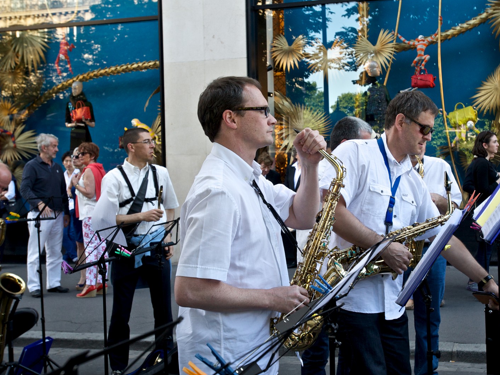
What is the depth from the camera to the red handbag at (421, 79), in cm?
938.3
